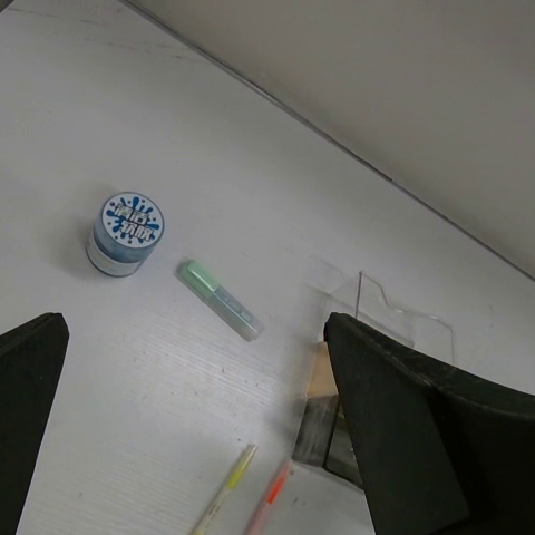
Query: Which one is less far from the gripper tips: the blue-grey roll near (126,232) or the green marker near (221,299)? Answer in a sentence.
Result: The fingertips lie closer to one of the blue-grey roll near (126,232) and the green marker near (221,299): the blue-grey roll.
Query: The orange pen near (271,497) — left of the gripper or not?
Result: no
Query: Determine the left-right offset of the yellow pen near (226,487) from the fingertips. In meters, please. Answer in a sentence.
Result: The arm's lateral step to align the jaws with the yellow pen near (226,487) is 0.020 metres right.
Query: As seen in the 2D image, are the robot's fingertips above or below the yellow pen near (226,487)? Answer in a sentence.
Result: The robot's fingertips appear above the yellow pen near (226,487) in the 2D image.
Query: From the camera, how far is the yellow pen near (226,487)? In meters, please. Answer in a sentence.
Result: The yellow pen near (226,487) sits 0.429 metres from the camera.
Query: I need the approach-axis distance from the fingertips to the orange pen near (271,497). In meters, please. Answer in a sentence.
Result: In the pointing direction, the distance still to close between the jaws and the orange pen near (271,497) is 0.019 metres.
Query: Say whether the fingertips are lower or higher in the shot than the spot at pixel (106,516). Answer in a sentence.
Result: The fingertips are higher in the shot.
